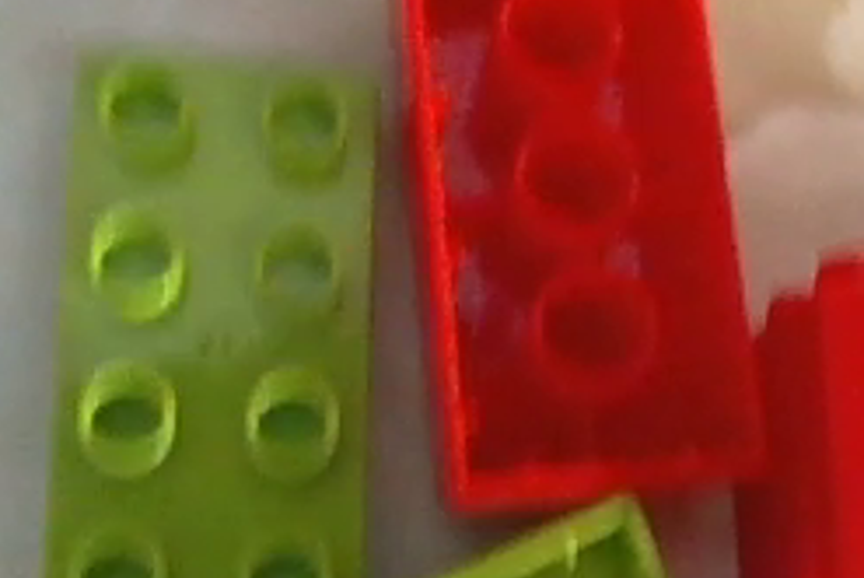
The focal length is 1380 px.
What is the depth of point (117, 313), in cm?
13.7
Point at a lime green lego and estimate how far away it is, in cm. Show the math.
Location: (208, 481)
Edges: (61, 353), (364, 371)
Apparent size = √((364 - 61)² + (371 - 353)²) = 304 px
Physical size ≈ 3.0 cm
Distance = focal length × physical size / apparent size = 1380 × 3.0 / 304 = 13.6 cm
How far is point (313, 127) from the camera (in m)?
0.15
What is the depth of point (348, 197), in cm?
14.6
